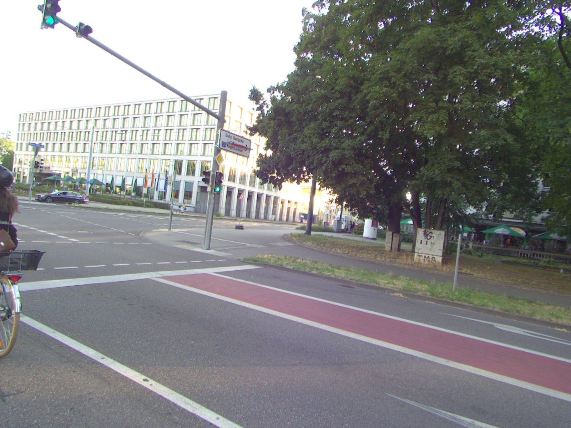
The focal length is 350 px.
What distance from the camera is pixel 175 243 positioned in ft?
52.1

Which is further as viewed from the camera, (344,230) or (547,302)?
(344,230)

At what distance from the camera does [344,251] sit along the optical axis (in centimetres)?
1827

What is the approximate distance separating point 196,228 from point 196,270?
17.2 metres

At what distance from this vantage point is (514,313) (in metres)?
8.74

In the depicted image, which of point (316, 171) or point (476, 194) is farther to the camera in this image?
point (316, 171)

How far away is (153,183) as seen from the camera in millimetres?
68129

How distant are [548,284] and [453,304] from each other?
758 centimetres

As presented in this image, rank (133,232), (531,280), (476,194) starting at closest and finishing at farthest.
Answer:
1. (476,194)
2. (531,280)
3. (133,232)

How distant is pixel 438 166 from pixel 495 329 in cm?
699

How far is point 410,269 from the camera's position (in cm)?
1529

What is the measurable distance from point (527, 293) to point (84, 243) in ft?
50.0

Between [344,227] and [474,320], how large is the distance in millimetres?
46325

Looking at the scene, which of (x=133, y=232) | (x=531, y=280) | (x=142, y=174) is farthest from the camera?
(x=142, y=174)

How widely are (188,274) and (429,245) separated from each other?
37.7 ft

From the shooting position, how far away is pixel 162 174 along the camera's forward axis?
74987mm

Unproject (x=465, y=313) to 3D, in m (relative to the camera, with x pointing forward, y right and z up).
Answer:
(8.55, 4.28, -2.28)

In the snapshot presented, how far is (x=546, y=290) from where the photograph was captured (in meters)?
13.0

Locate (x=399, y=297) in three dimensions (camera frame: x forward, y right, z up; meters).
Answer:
(9.53, 3.04, -2.15)

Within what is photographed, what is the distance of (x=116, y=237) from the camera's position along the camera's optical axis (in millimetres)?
14875

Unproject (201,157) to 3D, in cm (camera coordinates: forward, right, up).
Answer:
(6975, -1680, 1083)

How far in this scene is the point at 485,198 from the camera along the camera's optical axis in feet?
43.3

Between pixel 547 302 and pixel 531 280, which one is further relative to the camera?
pixel 531 280
